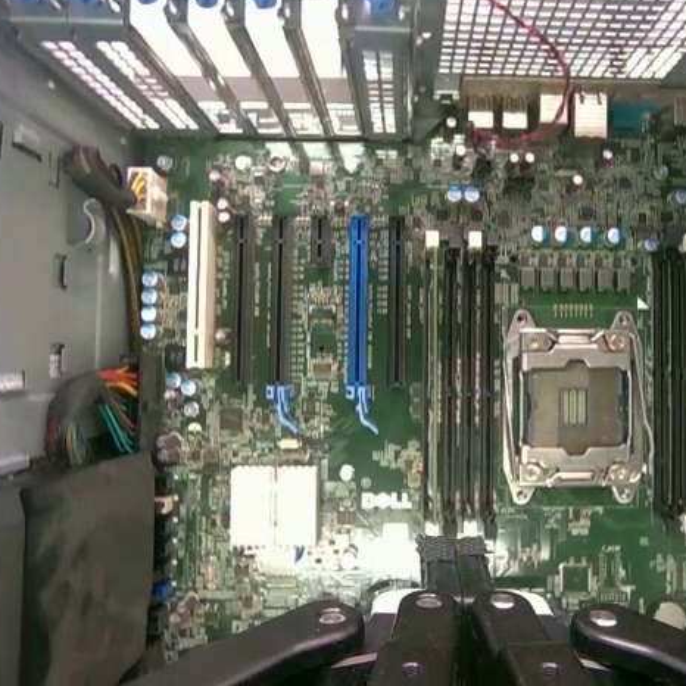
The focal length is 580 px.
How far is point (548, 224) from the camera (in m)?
0.32
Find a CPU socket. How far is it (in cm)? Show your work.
Pixel: (574, 417)
Endpoints: (576, 329), (576, 486)
Size in the image = 486 − 329 = 157 px
True size ≈ 8.4 cm
Distance from the camera = focal length × true size / size in the image = 580 × 8.4 / 157 = 31.0 cm
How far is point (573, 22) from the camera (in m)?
0.24
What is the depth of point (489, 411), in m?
0.31
